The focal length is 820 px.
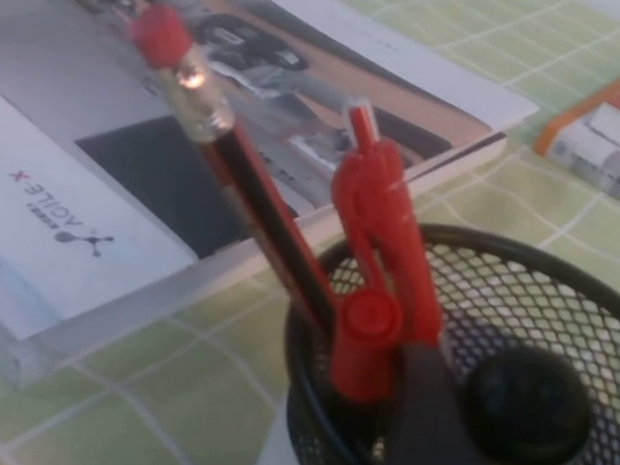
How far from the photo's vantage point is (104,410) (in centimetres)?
25.1

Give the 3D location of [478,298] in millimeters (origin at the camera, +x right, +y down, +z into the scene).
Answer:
(41, 16, 205)

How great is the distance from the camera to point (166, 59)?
0.363 feet

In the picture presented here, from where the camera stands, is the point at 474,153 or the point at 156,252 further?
the point at 474,153

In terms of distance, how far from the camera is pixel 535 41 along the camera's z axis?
1.989 ft

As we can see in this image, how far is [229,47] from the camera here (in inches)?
16.27

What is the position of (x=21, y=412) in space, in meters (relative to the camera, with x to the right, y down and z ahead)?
(-0.086, 0.054, 0.242)

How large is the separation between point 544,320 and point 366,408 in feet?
0.24

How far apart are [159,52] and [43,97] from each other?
24.0 centimetres

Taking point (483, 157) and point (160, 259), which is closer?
point (160, 259)

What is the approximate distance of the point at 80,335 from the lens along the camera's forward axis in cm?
25.9

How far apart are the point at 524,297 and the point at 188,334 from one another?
12.6 cm

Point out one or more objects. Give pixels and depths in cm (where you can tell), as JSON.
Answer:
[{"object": "round black pen cap", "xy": [526, 405]}, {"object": "red pen", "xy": [375, 260], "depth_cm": 17.9}]

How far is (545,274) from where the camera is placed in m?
0.20

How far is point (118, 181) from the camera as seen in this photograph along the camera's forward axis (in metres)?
0.30

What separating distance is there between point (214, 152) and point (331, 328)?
47 mm

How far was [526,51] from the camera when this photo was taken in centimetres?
58.7

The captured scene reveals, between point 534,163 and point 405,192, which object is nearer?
point 405,192
